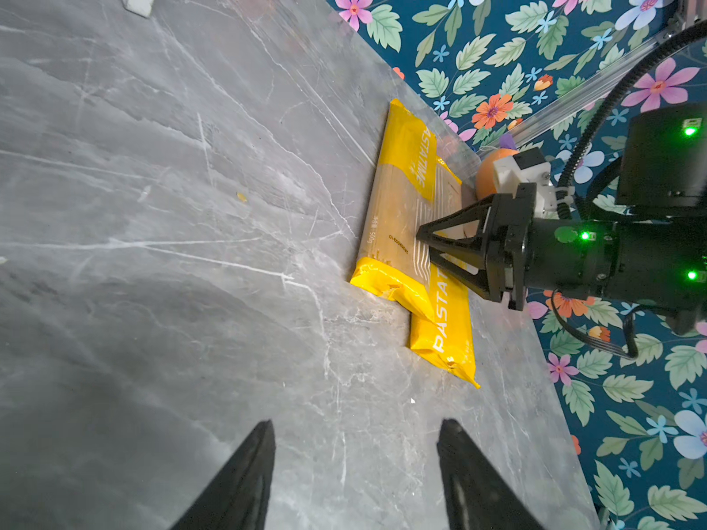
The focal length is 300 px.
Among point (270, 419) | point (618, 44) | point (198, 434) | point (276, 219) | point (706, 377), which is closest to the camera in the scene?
point (198, 434)

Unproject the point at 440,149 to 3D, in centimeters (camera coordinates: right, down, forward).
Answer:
(15.8, -19.6, 53.5)

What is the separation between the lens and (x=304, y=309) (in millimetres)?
206

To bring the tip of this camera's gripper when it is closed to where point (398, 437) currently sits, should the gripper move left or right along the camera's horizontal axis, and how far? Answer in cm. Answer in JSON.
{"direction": "right", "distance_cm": 3.3}

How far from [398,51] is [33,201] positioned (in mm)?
544

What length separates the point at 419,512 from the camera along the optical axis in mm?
216

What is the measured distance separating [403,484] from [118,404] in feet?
0.62

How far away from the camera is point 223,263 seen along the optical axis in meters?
0.18

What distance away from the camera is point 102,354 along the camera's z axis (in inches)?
4.98

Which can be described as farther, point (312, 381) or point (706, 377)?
point (706, 377)

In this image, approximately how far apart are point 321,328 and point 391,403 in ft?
0.28

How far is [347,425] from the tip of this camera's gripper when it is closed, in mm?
116

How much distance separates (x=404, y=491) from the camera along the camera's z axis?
0.21 meters

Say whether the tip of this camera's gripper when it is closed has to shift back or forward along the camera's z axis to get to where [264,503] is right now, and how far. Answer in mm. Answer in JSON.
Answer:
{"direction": "back", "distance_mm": 18}

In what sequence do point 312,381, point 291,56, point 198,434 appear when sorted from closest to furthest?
point 198,434, point 312,381, point 291,56

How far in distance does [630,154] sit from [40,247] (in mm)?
337

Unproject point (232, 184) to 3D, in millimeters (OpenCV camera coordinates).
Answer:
(-80, -50, 200)

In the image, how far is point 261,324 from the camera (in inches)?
7.10

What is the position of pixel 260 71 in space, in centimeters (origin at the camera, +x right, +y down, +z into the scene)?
(-8.0, -15.6, 25.9)

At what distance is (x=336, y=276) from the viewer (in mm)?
239

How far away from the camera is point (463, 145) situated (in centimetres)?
64.9

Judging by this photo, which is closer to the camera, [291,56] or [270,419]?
[270,419]

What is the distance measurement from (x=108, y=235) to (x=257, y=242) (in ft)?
0.25

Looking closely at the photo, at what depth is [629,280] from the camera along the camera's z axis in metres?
0.20

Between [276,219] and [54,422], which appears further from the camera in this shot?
[276,219]

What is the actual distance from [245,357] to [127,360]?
0.05 metres

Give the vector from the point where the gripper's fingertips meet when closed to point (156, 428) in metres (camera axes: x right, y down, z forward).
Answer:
(-0.087, 0.015, 0.037)
